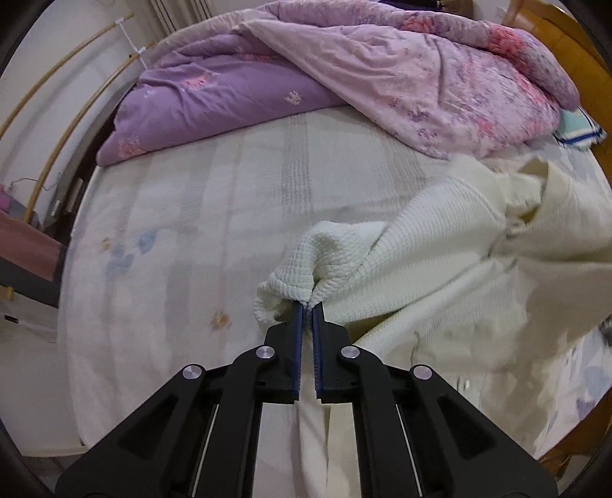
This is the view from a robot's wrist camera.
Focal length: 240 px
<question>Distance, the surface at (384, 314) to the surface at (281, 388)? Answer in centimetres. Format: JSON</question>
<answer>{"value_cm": 9.7}</answer>
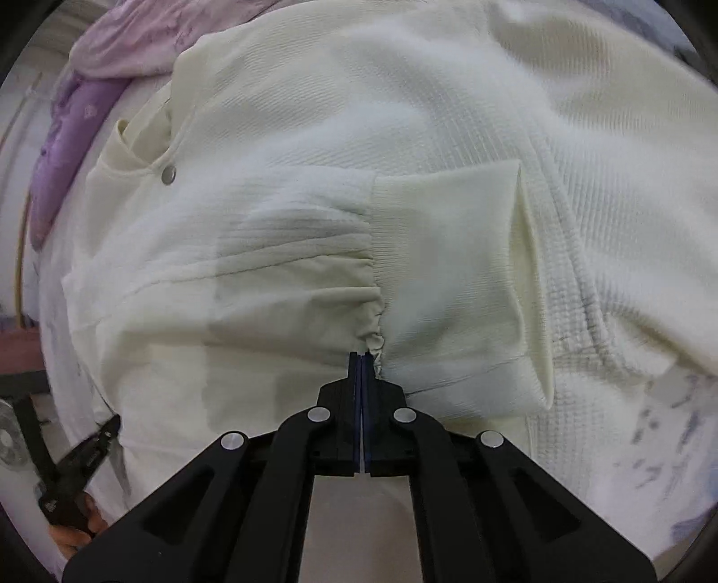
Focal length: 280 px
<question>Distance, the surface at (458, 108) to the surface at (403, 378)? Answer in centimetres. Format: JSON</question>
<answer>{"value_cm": 12.8}</answer>
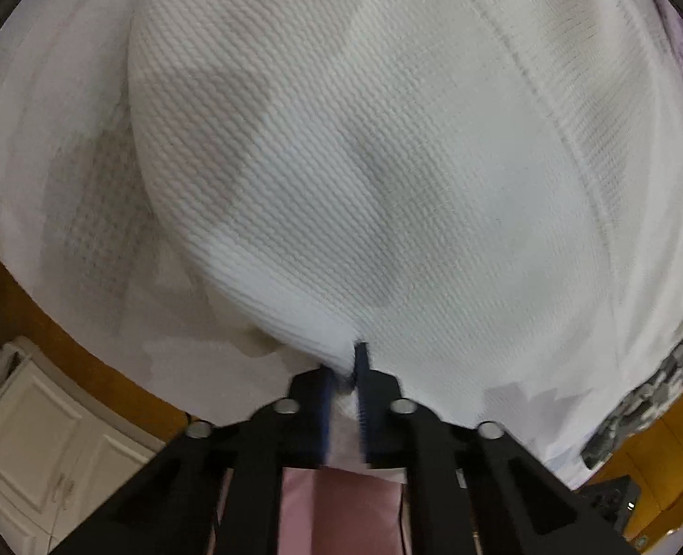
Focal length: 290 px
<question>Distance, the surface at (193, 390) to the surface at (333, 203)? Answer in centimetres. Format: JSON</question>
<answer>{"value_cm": 14.1}</answer>
